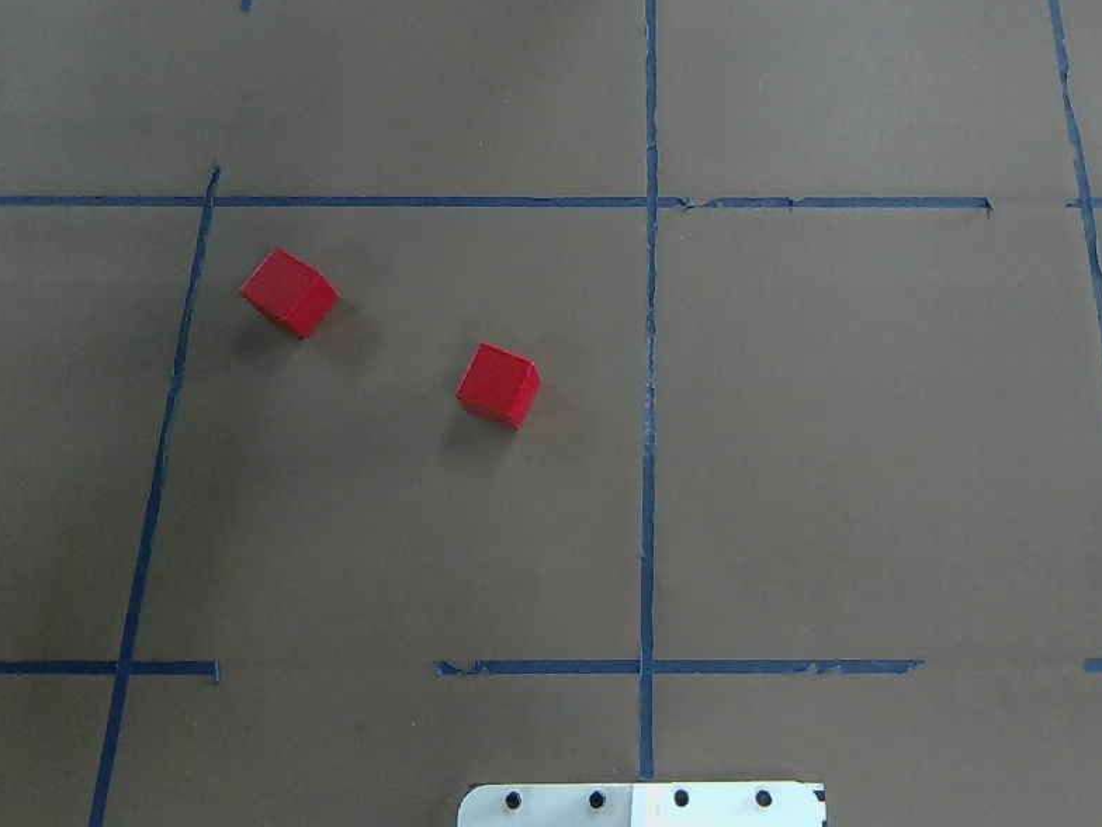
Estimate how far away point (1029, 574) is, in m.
0.785
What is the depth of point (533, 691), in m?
0.748
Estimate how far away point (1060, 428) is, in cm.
82.7
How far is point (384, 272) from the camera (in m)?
0.871
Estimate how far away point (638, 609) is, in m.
0.772
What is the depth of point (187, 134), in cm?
92.1
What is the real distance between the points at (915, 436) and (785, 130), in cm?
31.1
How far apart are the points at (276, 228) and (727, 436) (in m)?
0.447
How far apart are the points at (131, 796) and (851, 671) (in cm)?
54.0
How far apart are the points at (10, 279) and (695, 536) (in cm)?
63.8
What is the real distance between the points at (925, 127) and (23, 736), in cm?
89.7
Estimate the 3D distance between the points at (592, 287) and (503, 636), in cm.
29.8
